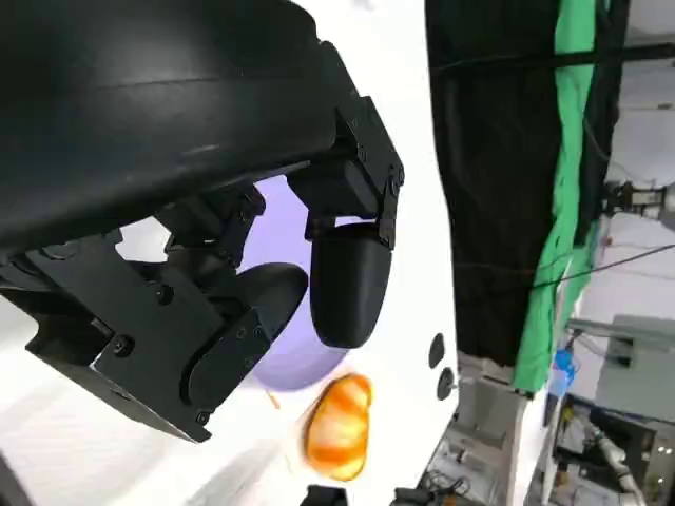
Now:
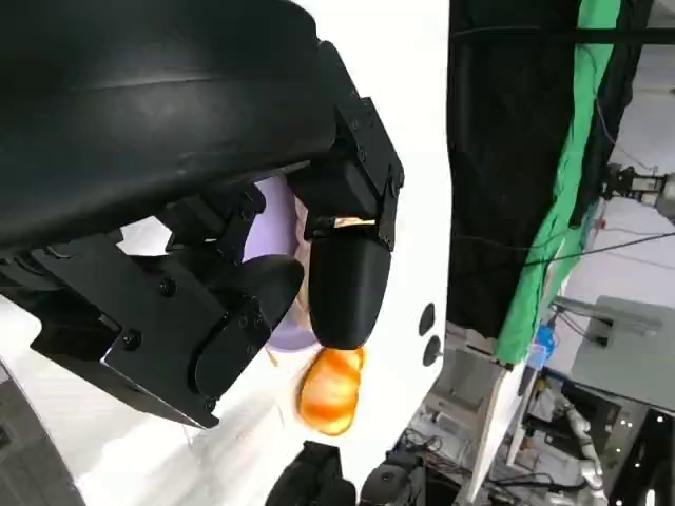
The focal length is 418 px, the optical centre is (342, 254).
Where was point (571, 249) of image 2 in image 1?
[578, 268]
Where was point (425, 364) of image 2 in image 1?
[439, 398]
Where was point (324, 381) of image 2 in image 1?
[331, 421]
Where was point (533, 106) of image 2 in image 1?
[522, 130]
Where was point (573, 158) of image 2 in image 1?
[568, 178]
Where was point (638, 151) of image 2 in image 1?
[634, 165]
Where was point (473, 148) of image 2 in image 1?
[467, 175]
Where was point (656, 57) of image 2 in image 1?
[639, 75]
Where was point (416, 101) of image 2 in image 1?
[402, 132]
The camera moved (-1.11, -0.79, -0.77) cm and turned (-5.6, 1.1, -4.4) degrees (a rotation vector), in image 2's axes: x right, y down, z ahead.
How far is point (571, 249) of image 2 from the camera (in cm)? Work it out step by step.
Match in image 1: (578, 268)
Lens distortion: small
Without the rotation = (578, 268) rotated by (5.6, -1.1, 4.4) degrees = (567, 245)
Disparity in x = 567 - 571 = -4 px, too small to triangulate
Depth ≈ 119.2 cm
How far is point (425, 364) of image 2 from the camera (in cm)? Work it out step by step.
Match in image 1: (439, 398)
Lens distortion: small
Without the rotation = (439, 398) rotated by (5.6, -1.1, 4.4) degrees = (419, 360)
Disparity in x = 419 - 425 = -6 px, too small to triangulate
Depth ≈ 70.1 cm
